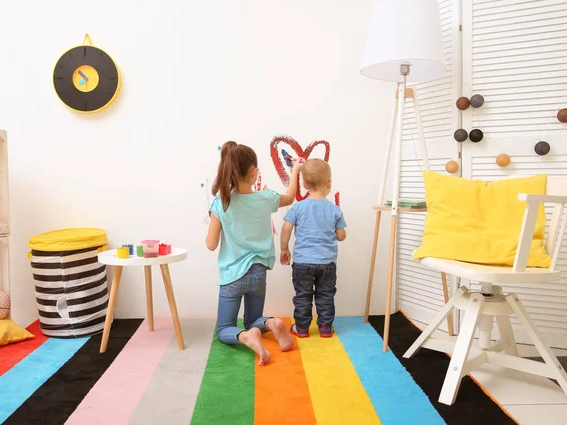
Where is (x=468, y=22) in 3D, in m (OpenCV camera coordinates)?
(0.97, -0.99, 2.52)

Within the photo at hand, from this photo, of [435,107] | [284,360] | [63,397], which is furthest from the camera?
[435,107]

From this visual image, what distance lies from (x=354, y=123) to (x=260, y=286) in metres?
1.14

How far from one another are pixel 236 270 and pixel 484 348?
1.17 metres

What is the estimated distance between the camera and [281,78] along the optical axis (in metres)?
2.83

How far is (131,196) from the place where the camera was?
9.29ft

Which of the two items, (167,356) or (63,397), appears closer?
(63,397)

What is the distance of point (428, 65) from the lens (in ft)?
8.24

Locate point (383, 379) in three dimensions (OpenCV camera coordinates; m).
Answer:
(0.41, 0.68, 1.96)

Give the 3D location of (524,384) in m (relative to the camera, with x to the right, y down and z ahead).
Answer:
(0.97, 0.69, 1.94)

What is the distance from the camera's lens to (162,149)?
2825mm

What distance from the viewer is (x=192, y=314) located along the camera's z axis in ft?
9.41

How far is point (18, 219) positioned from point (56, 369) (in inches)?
43.8

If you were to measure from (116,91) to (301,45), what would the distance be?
3.58 feet

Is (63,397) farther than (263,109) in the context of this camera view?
No

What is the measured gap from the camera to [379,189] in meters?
2.77

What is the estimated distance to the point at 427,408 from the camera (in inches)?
67.2

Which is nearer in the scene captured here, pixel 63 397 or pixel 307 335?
pixel 63 397

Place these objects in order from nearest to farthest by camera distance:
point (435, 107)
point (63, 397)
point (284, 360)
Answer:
point (63, 397), point (284, 360), point (435, 107)

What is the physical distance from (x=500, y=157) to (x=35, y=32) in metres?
2.62

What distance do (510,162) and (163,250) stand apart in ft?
5.86

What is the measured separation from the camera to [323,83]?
2.85 metres

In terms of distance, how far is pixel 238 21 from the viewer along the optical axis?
2.80 metres
